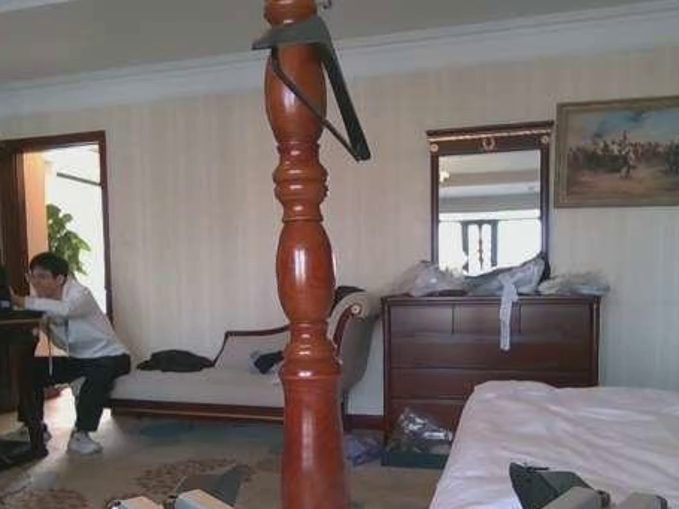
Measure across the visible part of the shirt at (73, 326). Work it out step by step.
Physical size ~ 32.6 cm
Endpoints: (53, 340), (100, 309)
Size in the image = sqrt((100 - 53)**2 + (340 - 309)**2) = 56 px
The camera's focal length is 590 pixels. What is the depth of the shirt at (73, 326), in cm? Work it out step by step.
Depth = focal length * physical size / size in the image = 590 * 32.6 / 56 = 343.5 cm
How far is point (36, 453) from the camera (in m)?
3.27
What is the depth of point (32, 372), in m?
3.28
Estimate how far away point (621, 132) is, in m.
3.41
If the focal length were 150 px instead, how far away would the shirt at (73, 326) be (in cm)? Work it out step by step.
Depth = focal length * physical size / size in the image = 150 * 32.6 / 56 = 87.3 cm
